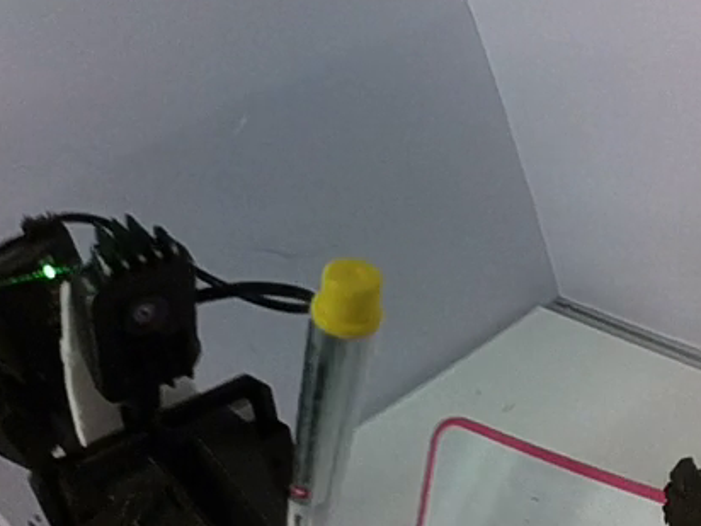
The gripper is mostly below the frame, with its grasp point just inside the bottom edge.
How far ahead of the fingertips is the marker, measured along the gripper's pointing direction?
0.2 inches
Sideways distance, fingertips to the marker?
0.5 inches left
